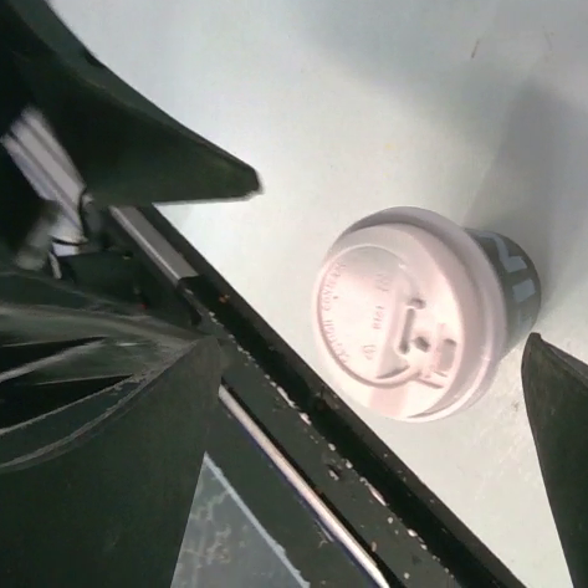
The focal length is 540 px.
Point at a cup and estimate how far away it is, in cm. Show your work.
Position in the image: (427, 301)
Edge pixels: (389, 415), (452, 222)
Size in the image = sqrt((452 - 389)^2 + (415 - 222)^2) = 203 px
Actual size ≈ 8.1 cm
Depth = focal length * actual size / size in the image = 540 * 8.1 / 203 = 21.5 cm
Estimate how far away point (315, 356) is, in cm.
39.0
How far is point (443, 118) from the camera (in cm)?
30.2
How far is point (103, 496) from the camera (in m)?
0.086
